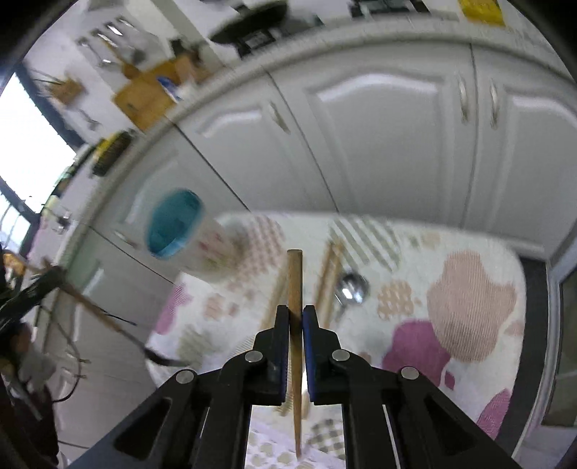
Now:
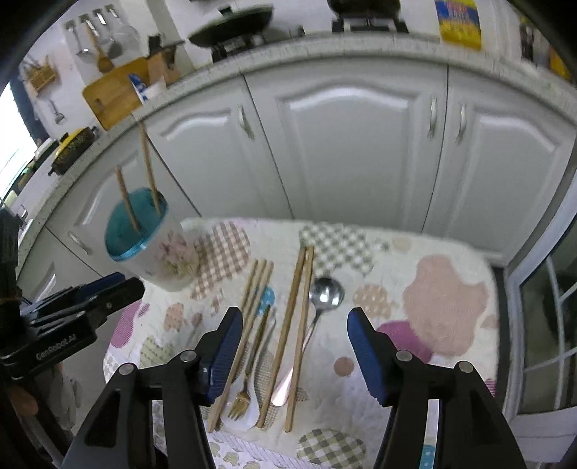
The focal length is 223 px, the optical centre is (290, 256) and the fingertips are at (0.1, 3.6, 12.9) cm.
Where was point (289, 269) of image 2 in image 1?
[318, 264]
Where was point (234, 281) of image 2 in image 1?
[269, 274]
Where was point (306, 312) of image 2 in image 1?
[331, 307]
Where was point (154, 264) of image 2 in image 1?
[193, 259]
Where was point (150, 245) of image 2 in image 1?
[188, 243]
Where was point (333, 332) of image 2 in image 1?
[355, 328]
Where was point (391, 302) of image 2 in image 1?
[414, 300]
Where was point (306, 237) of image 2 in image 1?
[336, 232]
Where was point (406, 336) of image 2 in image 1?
[426, 336]
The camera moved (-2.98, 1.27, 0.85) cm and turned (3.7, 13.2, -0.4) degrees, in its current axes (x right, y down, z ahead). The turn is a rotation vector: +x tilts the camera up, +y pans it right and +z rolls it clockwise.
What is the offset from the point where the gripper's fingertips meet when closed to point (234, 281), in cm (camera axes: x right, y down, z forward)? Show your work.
Same point in image 1: (269, 274)
Lens distortion: small
Corrected for the turn = (269, 274) rotated by (-3.7, -13.2, 0.4) degrees = (214, 290)
Parallax in x = 214 - 234 = -20 px
Pixels from centre = 214 - 290 = -76 px
Depth = (focal length * move right - pixels from centre * move ahead) / parallax = (223 * (-2.98) - (-76) * 0.85) / (-20) = (-664.54 - (-64.6)) / (-20) = -599.94 / (-20) = 30.0 cm
Right of the camera ≈ -7.7 cm
Down from the camera ≈ 3.5 cm
From the fingertips = (right, down, depth) - fingertips = (-7.7, 3.5, 30.0) - (0.1, 3.6, 12.9) = (-7.8, -0.1, 17.1) cm
Between the fingers? no
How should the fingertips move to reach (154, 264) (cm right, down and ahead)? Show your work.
Same point in image 1: (193, 259)
Lens distortion: too large to triangulate
Depth by eye ≈ 26.1 cm
Right of the camera ≈ -18.5 cm
Down from the camera ≈ 1.1 cm
From the fingertips = (right, down, depth) - fingertips = (-18.5, 1.1, 26.1) - (0.1, 3.6, 12.9) = (-18.6, -2.5, 13.2) cm
Between the fingers? no
